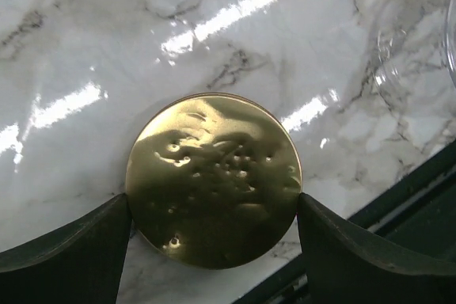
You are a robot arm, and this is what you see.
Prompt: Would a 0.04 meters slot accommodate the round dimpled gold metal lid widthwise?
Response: no

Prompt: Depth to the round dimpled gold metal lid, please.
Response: 0.142 meters, roughly.

